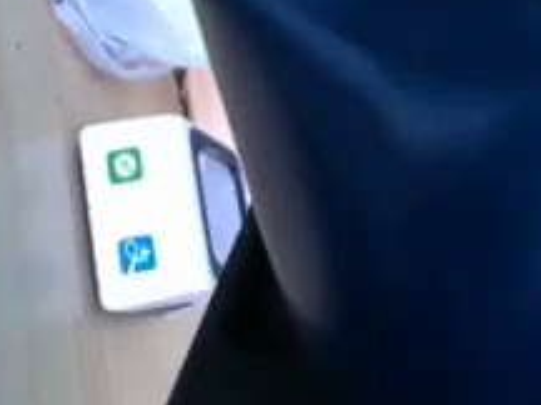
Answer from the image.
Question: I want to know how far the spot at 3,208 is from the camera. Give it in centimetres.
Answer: Estimated at 34.1 centimetres.

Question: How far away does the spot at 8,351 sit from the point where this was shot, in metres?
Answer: 0.324 metres.

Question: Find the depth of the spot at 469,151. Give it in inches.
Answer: 2.0 inches, roughly.

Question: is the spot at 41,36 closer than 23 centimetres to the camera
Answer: Nope

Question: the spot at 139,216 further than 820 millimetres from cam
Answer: Nope

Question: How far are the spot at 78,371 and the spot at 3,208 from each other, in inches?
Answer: Estimated: 3.5 inches.

